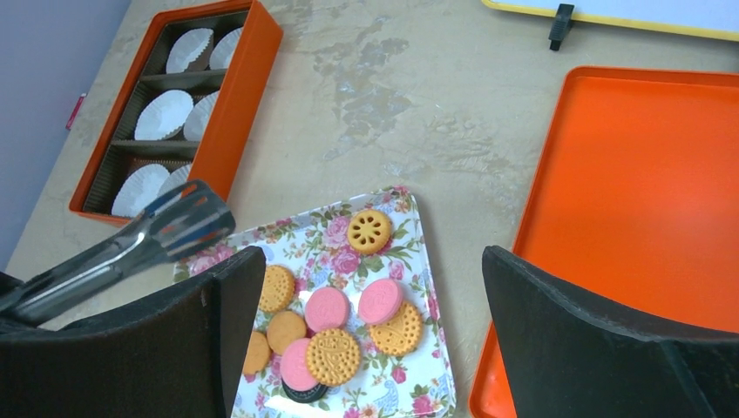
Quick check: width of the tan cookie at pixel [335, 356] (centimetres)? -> I'd estimate 4.6 centimetres.
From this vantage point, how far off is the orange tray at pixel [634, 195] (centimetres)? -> Estimated at 30.3 centimetres.
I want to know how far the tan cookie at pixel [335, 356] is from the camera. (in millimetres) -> 323 millimetres or so.
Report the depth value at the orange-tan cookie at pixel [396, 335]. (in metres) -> 0.322 metres from the camera.
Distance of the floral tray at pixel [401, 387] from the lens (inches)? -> Depth: 12.6 inches.
